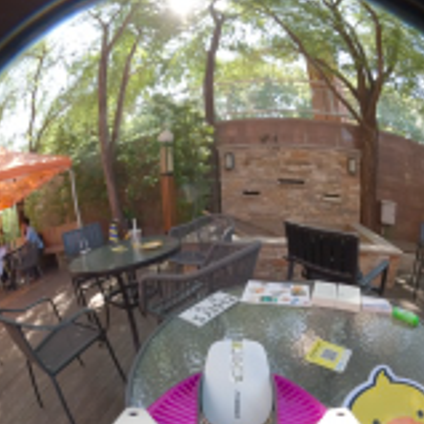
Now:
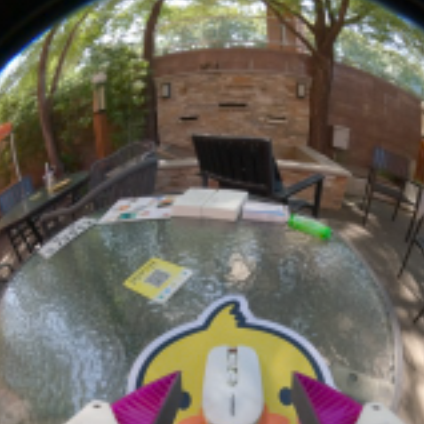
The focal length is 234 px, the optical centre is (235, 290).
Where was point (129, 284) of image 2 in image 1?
[309, 358]
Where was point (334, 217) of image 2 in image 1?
[388, 295]
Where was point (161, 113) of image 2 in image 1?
[225, 184]
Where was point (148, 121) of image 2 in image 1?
[212, 191]
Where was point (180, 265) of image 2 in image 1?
[338, 345]
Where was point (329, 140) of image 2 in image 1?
[378, 216]
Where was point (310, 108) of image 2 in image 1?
[361, 184]
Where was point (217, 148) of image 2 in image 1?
[310, 237]
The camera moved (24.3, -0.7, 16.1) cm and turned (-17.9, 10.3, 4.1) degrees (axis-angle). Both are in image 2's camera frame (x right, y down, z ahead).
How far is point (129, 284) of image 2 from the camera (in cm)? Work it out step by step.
In image 1: (309, 358)
Lens distortion: too large to triangulate
Estimated depth ≈ 34.7 cm
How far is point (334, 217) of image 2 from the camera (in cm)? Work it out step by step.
In image 1: (388, 295)
Lens distortion: too large to triangulate
Estimated depth ≈ 220.8 cm
